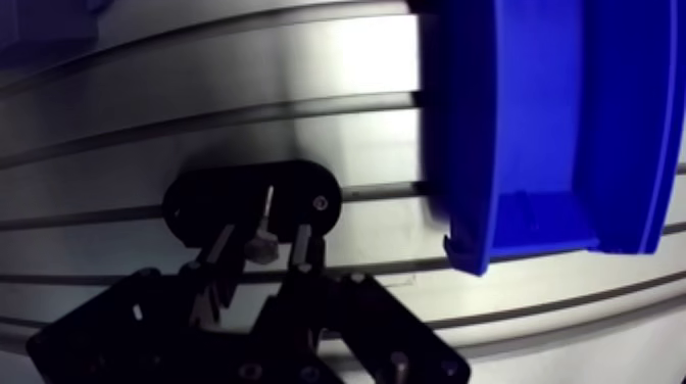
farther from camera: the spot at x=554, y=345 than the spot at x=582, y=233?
Yes
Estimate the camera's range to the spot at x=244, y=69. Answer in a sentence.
The camera is separated from the spot at x=244, y=69 by 193 mm.
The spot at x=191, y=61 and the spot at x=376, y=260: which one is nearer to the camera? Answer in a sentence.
Comparing how far the spot at x=191, y=61 and the spot at x=376, y=260 are from the camera, the nearer is the spot at x=191, y=61.
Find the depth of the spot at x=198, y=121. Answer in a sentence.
From the lens, the spot at x=198, y=121 is about 210 mm away.
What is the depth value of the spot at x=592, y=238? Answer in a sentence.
The camera is separated from the spot at x=592, y=238 by 189 mm.
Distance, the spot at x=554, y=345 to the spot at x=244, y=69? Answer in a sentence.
A straight line from the spot at x=554, y=345 to the spot at x=244, y=69 would be 283 mm long.
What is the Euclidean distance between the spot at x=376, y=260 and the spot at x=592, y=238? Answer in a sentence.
Measured point to point, the spot at x=376, y=260 and the spot at x=592, y=238 are 131 mm apart.
